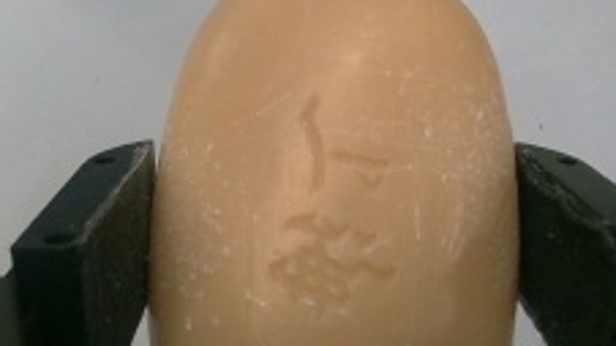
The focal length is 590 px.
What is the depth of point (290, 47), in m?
0.083
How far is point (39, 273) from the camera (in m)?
0.069
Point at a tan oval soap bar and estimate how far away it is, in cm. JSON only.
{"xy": [333, 222], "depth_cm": 7.7}
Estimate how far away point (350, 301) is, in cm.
7.6
